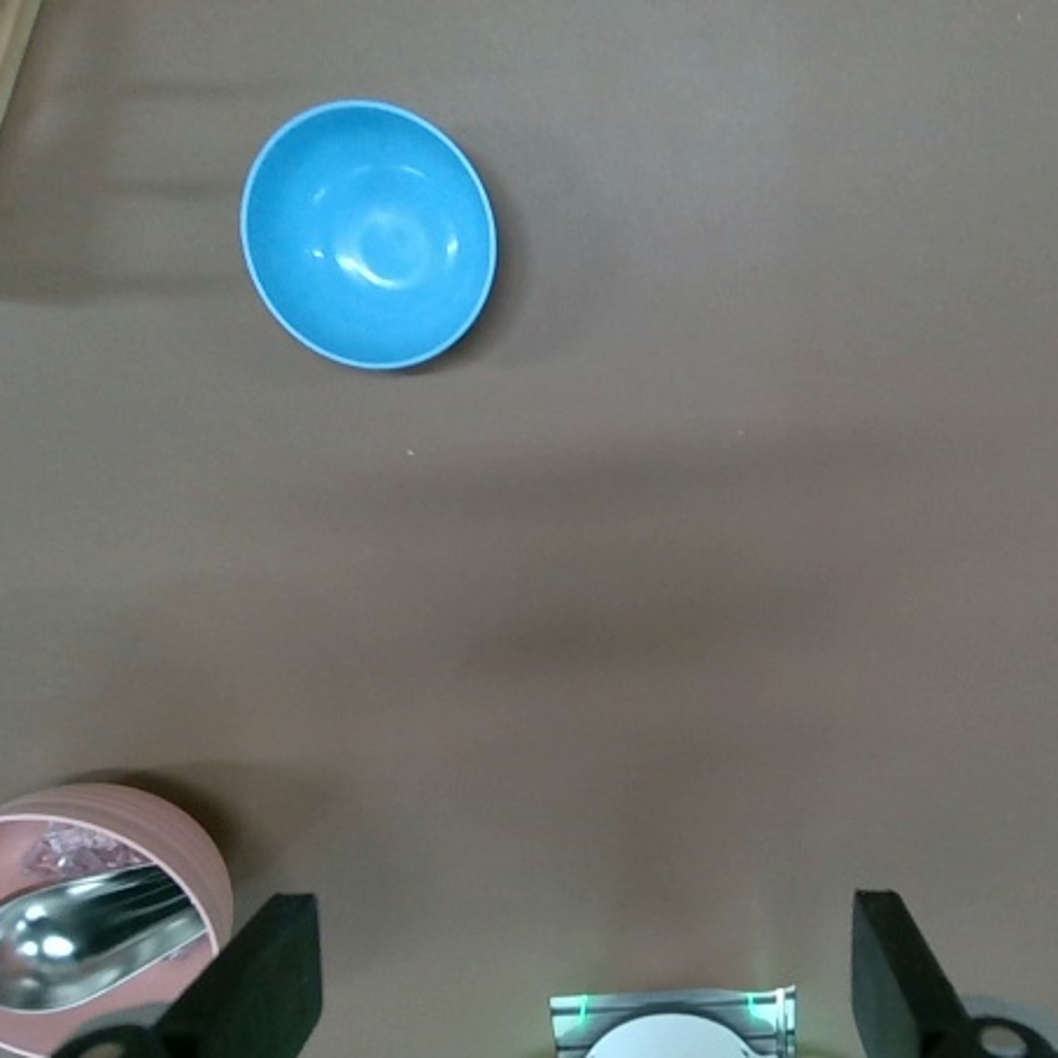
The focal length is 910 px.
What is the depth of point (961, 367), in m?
0.55
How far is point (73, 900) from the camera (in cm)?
60.4
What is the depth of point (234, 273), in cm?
52.7
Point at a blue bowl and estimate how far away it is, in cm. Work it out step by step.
Position in the image: (367, 215)
Endpoints: (260, 288), (477, 180)
Span in the image = √((477 - 260)² + (288 - 180)²) = 242 px
Physical span ≈ 13.0 cm
Distance = focal length · physical span / span in the image = 910 · 13.0 / 242 = 48.9 cm
